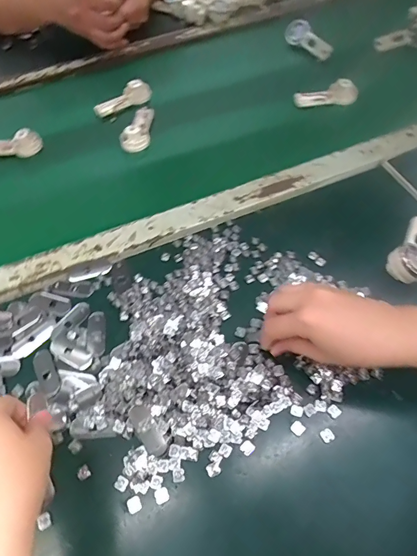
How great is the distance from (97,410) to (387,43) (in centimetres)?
78.7

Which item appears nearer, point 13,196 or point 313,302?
point 313,302

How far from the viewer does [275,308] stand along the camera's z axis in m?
0.359

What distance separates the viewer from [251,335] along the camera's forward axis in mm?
396

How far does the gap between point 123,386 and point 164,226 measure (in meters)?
0.202

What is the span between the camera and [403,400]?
0.356 meters

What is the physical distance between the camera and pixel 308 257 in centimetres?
44.5

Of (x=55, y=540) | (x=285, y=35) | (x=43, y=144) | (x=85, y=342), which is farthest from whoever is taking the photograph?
(x=285, y=35)

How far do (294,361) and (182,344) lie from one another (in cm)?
11.3

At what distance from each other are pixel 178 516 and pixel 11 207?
21.41 inches

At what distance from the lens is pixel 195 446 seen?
1.128 feet

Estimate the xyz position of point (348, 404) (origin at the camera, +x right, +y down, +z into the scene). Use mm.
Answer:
(129, 117, 355)

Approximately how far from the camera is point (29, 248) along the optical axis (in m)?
0.674

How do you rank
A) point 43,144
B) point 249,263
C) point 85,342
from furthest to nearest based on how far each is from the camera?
point 43,144
point 249,263
point 85,342

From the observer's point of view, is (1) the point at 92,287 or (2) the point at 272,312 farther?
(1) the point at 92,287

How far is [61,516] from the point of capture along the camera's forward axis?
1.046 feet

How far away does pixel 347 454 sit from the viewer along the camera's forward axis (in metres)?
0.333

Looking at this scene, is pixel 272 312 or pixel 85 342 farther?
pixel 85 342

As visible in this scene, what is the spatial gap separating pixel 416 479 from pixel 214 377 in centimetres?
19.0

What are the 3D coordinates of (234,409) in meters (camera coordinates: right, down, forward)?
(0.024, 0.122, 0.356)

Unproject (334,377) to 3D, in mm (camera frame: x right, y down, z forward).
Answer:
(121, 96, 370)

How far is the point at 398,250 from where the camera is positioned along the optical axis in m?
0.402

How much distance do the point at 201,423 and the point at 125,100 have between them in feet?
1.706
